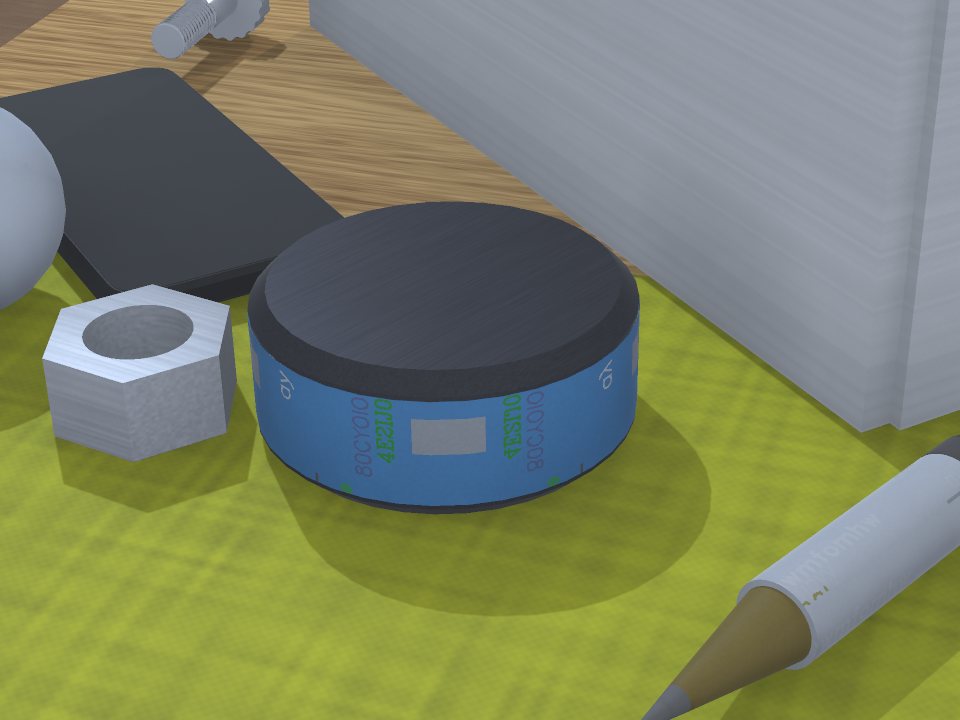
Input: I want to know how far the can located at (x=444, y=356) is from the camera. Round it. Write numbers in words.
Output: thirty-eight centimetres
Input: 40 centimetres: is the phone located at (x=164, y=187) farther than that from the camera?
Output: yep
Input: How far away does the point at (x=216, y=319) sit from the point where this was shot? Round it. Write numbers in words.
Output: forty-two centimetres
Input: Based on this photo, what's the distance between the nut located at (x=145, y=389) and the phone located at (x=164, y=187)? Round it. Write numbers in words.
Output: twelve centimetres
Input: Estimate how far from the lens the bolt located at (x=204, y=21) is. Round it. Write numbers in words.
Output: fifty-nine centimetres
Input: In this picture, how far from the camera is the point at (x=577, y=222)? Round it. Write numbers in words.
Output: fifty centimetres
